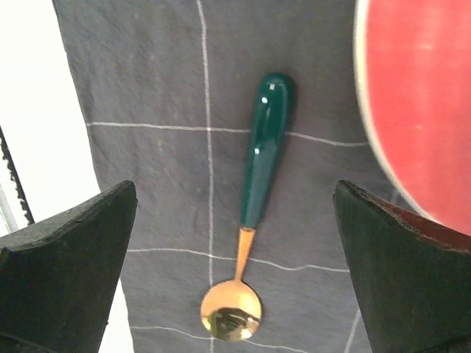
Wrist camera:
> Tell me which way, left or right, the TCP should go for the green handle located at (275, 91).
Confirmed: right.
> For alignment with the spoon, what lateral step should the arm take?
About 0.3 cm left, I think.
